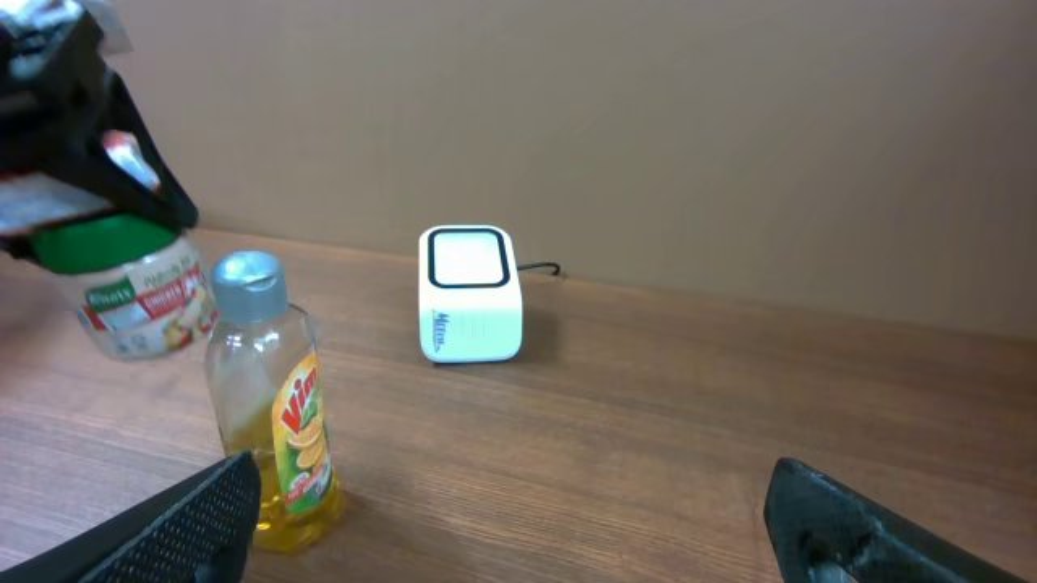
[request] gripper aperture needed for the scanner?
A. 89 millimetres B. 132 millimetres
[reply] A
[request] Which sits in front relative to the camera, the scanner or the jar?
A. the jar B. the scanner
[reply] A
